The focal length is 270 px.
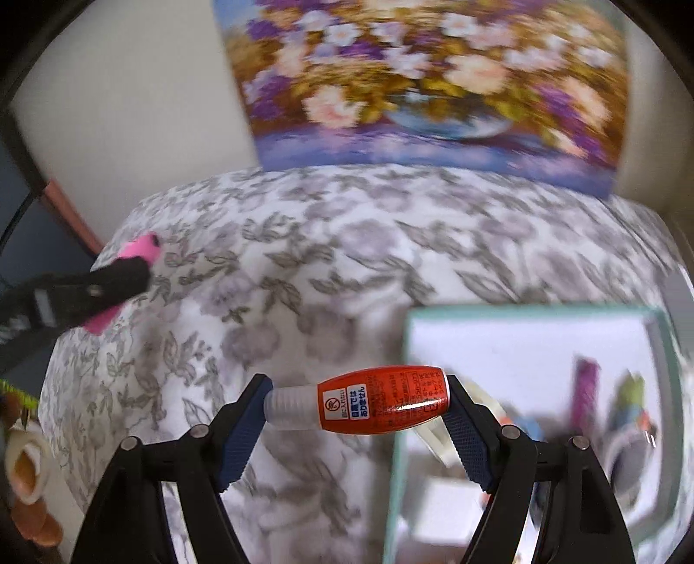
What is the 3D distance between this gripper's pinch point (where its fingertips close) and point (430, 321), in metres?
0.093

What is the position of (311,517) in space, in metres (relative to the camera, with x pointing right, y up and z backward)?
(-0.030, -0.156, -0.150)

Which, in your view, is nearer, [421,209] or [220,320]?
[220,320]

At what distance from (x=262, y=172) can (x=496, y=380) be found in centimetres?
46.1

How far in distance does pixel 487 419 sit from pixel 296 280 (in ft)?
0.730

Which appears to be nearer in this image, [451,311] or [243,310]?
[451,311]

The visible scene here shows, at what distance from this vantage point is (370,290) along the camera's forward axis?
240 millimetres

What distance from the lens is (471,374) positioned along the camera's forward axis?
182 mm

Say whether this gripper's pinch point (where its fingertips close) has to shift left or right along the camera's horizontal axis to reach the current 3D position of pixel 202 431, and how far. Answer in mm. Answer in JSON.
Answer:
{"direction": "left", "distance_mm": 48}

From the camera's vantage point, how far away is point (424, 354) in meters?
0.198

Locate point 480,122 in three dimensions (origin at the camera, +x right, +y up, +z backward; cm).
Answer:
(16.6, 23.6, -25.4)

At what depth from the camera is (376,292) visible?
238 mm

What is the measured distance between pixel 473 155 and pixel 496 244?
15.3cm

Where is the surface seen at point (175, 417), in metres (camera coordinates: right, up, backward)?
(-0.177, -0.112, -0.208)

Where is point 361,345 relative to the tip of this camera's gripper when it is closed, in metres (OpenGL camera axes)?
(0.007, 0.004, -0.086)

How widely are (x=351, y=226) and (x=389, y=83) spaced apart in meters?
0.204

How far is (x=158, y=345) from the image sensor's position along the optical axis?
257 mm

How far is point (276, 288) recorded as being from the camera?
0.263 metres

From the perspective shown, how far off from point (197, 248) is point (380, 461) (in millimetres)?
356

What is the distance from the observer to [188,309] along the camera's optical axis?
0.264m

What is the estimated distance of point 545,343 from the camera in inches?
7.02

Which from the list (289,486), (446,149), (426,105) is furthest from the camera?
(446,149)

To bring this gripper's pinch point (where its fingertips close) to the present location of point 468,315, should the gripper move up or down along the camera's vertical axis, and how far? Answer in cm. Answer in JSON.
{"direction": "up", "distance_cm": 2.9}

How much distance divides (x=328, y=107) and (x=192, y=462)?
402mm

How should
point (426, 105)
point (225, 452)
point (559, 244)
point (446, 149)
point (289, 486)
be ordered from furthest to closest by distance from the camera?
point (446, 149)
point (426, 105)
point (559, 244)
point (289, 486)
point (225, 452)

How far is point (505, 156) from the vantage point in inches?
10.90
